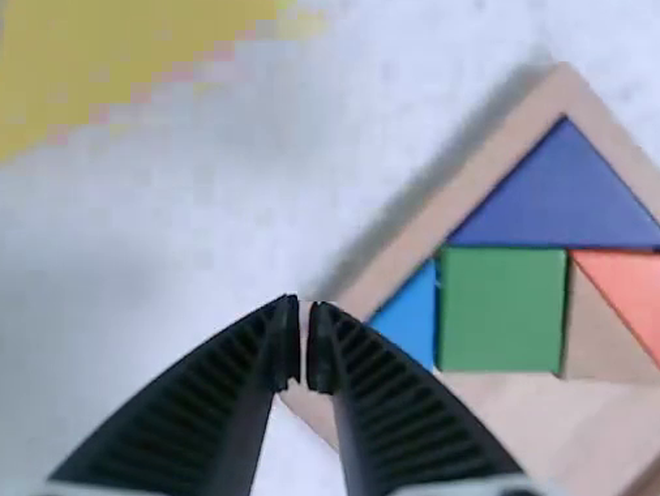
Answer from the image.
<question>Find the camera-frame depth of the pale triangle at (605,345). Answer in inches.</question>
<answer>Looks like 6.7 inches.</answer>
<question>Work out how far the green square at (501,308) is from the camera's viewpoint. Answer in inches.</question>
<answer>6.4 inches from the camera.</answer>
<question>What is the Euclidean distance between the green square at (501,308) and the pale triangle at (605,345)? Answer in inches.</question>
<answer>I'd say 1.4 inches.</answer>
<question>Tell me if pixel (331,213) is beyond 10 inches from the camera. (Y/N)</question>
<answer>N</answer>
